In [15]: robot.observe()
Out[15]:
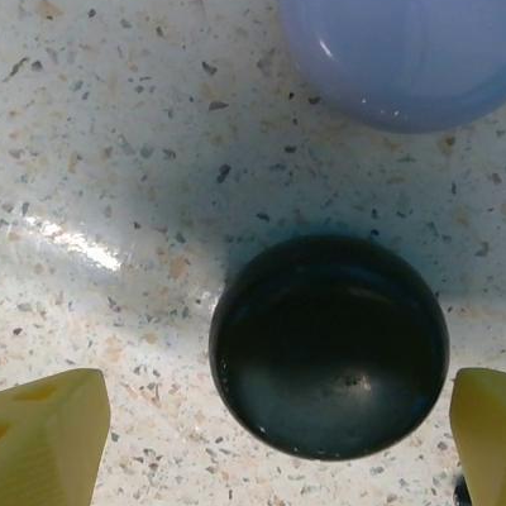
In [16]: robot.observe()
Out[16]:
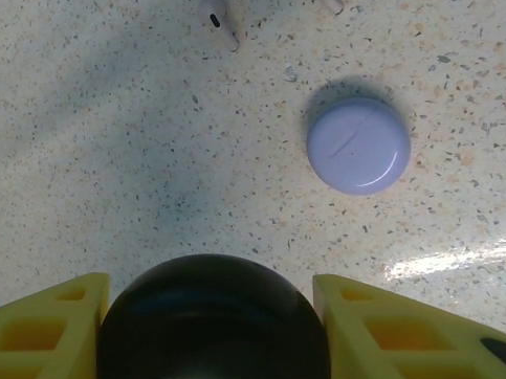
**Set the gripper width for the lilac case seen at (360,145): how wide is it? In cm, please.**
4.7 cm

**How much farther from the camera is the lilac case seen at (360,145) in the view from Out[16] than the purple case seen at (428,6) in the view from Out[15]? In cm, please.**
11.8 cm

